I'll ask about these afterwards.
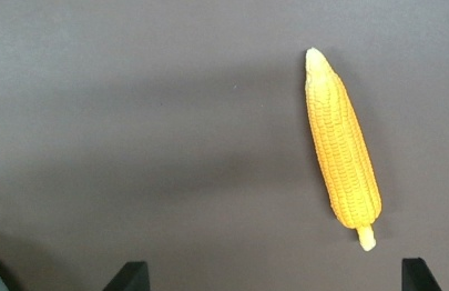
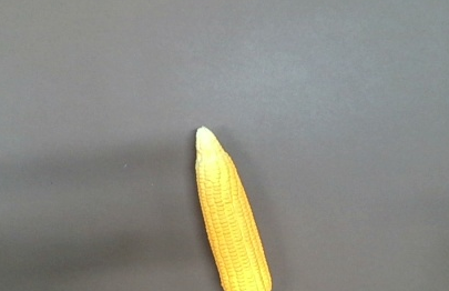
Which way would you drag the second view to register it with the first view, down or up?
up
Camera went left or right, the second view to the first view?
left
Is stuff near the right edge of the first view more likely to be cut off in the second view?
no
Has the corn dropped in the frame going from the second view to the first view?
no
